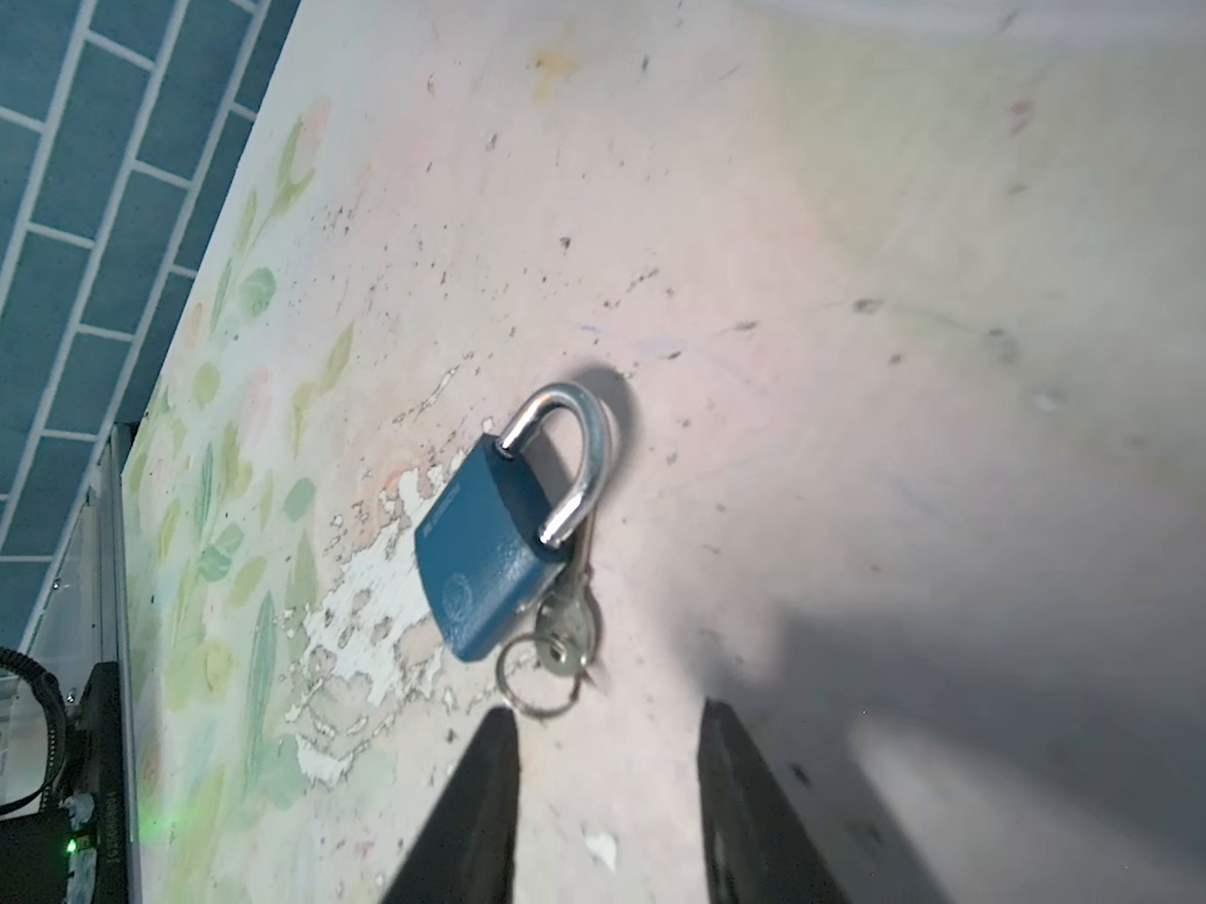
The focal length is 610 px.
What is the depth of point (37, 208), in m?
0.406
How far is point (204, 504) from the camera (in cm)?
31.8
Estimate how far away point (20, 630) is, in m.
0.551
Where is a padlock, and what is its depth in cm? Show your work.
Position in the image: (490, 536)
Edges: (437, 621), (596, 398)
Apparent span = √((596 − 437)² + (621 − 398)²) = 274 px
True span ≈ 6.3 cm
Distance = focal length × true span ÷ apparent span = 610 × 6.3 ÷ 274 = 14.0 cm
